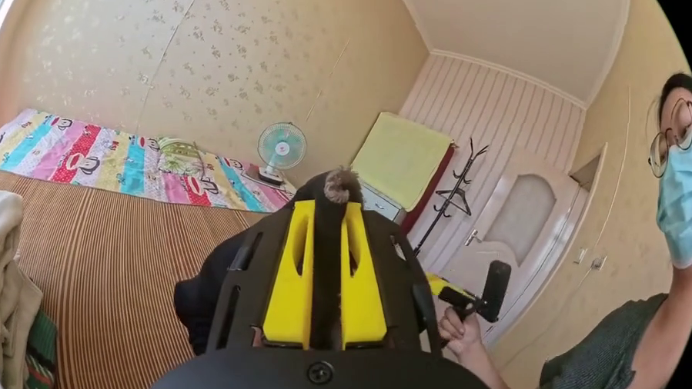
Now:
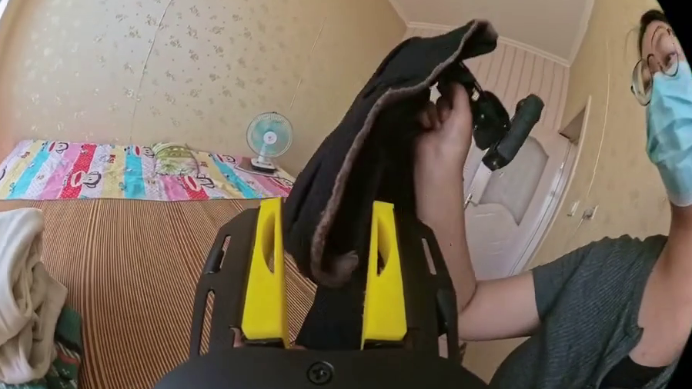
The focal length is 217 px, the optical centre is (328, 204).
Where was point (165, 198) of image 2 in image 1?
[164, 199]
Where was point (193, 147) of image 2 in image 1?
[201, 146]
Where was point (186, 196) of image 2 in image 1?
[187, 199]
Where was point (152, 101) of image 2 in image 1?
[165, 91]
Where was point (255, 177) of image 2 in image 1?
[261, 188]
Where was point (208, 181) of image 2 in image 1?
[213, 185]
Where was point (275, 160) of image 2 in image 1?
[283, 172]
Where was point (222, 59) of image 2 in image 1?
[244, 60]
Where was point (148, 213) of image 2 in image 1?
[143, 213]
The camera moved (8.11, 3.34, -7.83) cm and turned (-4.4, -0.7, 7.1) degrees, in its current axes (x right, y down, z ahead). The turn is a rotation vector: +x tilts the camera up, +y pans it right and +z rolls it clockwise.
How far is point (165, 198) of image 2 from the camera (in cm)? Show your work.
Match in image 1: (164, 199)
Lens distortion: too large to triangulate
Depth by eye ≈ 97.1 cm
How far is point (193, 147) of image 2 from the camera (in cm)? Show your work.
Match in image 1: (201, 146)
Lens distortion: too large to triangulate
Depth by eye ≈ 166.5 cm
